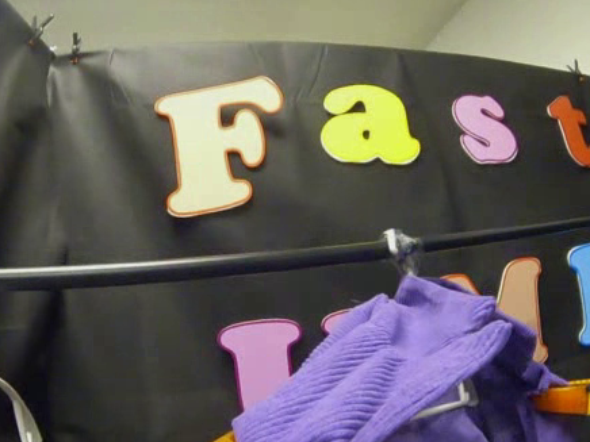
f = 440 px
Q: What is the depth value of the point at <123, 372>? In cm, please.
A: 63
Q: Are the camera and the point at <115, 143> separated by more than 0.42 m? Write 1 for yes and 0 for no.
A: 1
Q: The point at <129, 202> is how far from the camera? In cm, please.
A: 75
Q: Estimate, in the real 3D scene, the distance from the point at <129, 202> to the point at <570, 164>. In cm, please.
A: 109
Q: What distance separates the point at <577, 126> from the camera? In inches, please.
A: 42
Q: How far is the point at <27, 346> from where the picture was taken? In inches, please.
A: 21
